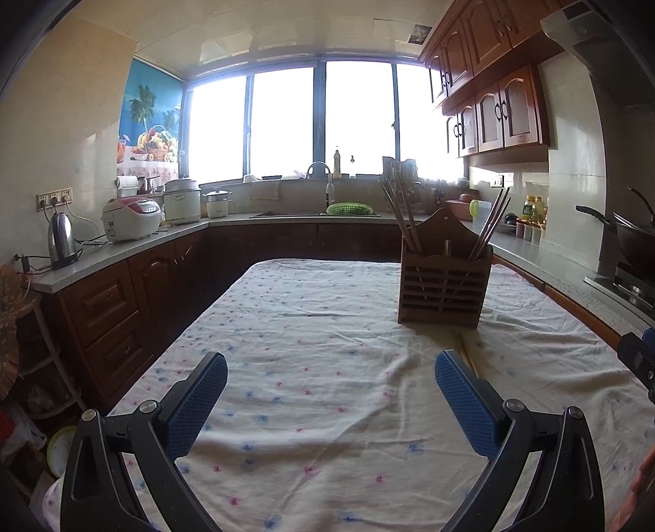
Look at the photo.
<question>If I'm looking through this camera, how far away is the surface at (516, 383) in cm?</question>
<answer>22.3 centimeters</answer>
<question>Compare the surface at (276, 438) with the surface at (396, 147): which one is closer to the camera?</question>
<answer>the surface at (276, 438)</answer>
<question>distance from camera to the surface at (539, 217) in cm?</question>
<answer>110.3 centimeters</answer>
<question>Has the surface at (313, 175) got more than 80 centimeters of space between it and the camera?</question>
<answer>yes</answer>
